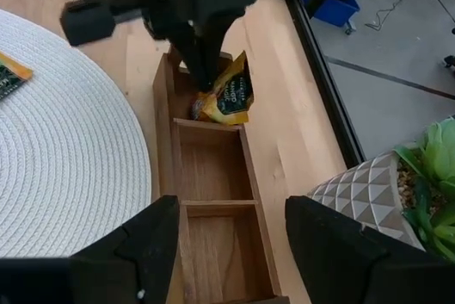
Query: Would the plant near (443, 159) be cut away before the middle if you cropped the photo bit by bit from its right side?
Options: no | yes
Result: yes
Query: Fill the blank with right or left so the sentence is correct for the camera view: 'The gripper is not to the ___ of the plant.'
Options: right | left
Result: right
